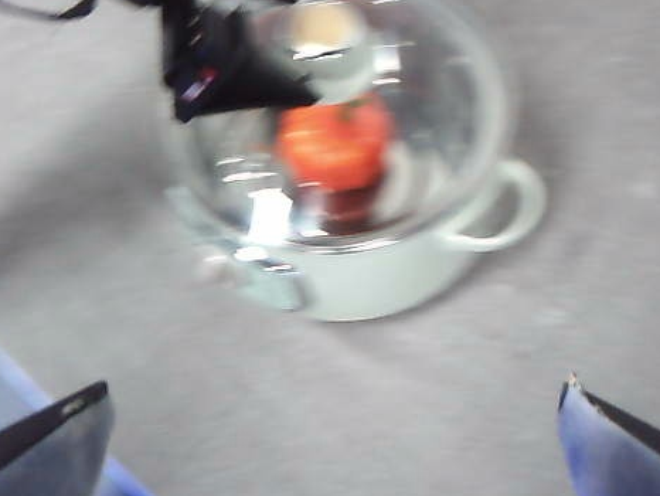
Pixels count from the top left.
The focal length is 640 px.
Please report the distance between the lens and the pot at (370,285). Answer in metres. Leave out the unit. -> 0.422
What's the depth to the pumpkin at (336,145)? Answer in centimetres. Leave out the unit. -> 45.6
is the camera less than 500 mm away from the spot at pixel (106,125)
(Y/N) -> N.
